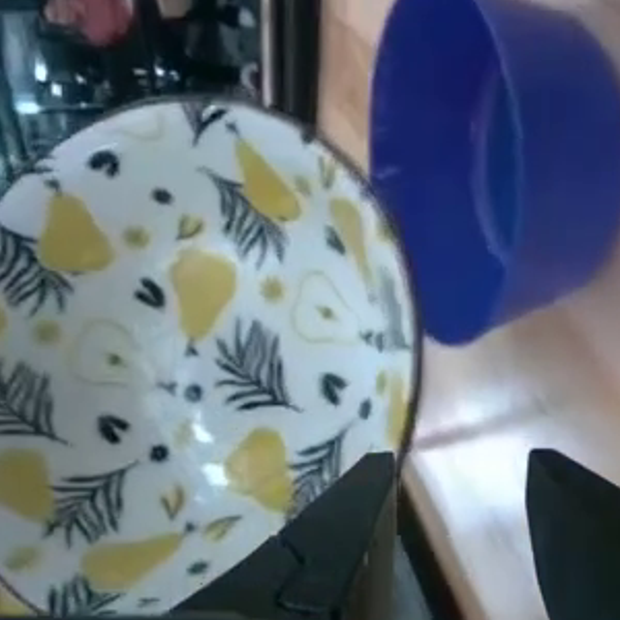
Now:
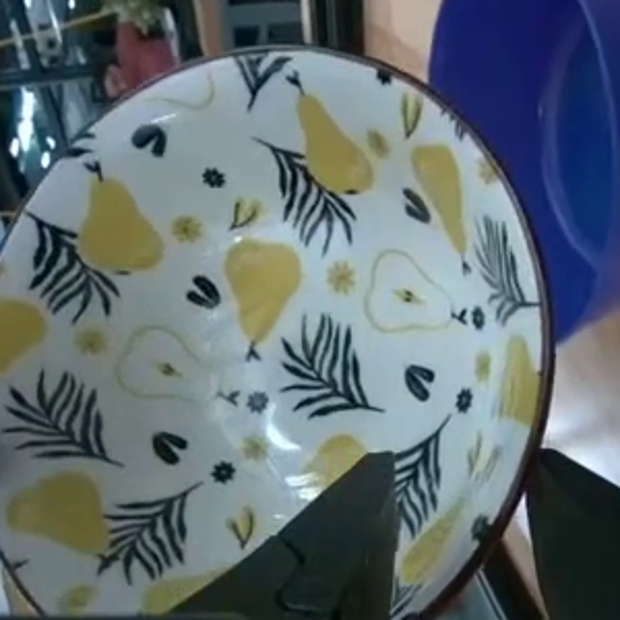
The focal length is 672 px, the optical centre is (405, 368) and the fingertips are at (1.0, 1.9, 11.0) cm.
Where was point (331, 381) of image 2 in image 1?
[258, 380]
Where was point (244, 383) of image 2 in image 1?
[182, 375]
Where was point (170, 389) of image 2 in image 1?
[115, 377]
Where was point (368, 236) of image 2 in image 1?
[297, 257]
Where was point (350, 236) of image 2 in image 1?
[281, 255]
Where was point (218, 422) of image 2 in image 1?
[157, 409]
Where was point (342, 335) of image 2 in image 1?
[270, 341]
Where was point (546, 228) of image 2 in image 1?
[472, 242]
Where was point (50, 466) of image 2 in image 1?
[5, 442]
